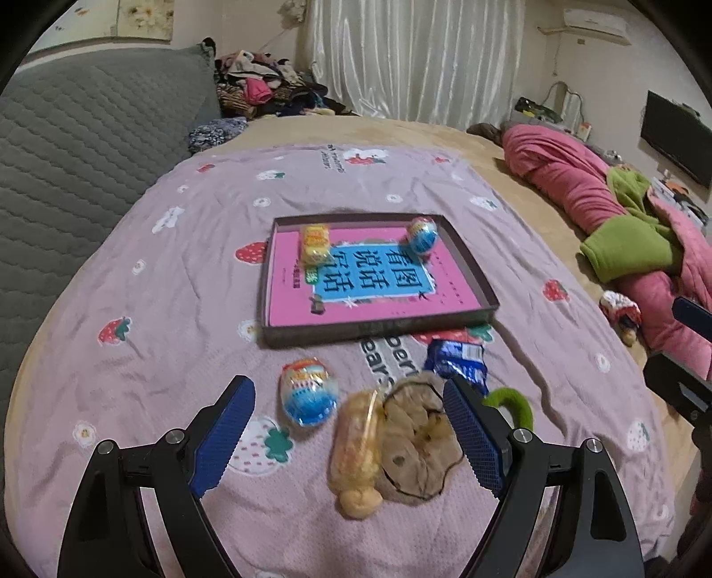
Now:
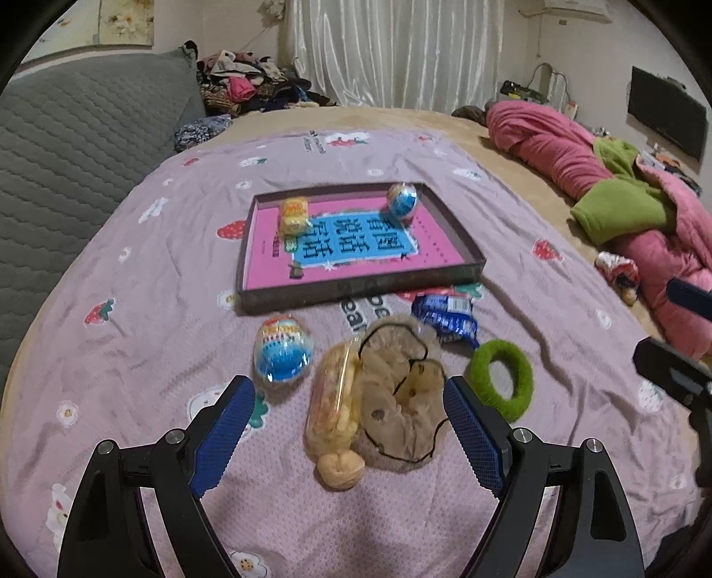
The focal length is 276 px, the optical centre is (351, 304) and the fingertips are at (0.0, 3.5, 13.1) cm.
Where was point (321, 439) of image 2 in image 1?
[345, 478]
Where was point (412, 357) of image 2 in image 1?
[431, 408]
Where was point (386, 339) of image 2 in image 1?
[410, 395]
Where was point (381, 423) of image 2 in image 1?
[400, 468]
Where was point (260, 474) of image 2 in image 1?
[286, 504]
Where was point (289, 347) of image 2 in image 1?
[318, 394]
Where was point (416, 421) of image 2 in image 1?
[429, 463]
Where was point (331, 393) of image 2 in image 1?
[357, 439]
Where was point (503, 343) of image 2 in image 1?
[510, 391]
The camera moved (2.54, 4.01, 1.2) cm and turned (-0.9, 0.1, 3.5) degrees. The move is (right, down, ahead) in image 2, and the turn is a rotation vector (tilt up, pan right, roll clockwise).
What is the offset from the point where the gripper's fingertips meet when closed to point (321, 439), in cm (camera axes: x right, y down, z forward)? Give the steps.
In image 1: (345, 478)
Lens distortion: too large to triangulate
Depth by eye ≈ 18.1 cm
Right of the camera ≈ -2.2 cm
Down from the camera ≈ 9.8 cm
From the fingertips = (right, down, depth) - fingertips = (-2.2, 9.8, 18.1) - (0.0, 3.5, 13.1) = (-2.2, 6.3, 5.0) cm
Would the fingertips close on that exact spot? no
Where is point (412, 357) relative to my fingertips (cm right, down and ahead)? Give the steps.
In image 1: (431, 408)
Lens distortion: too large to triangulate
Depth by eye ≈ 19.9 cm
Right of the camera ≈ 4.6 cm
Down from the camera ≈ 4.0 cm
From the fingertips = (right, down, depth) - fingertips = (4.6, 4.0, 19.9) - (0.0, 3.5, 13.1) = (4.6, 0.5, 6.8) cm
Would the fingertips close on that exact spot? no
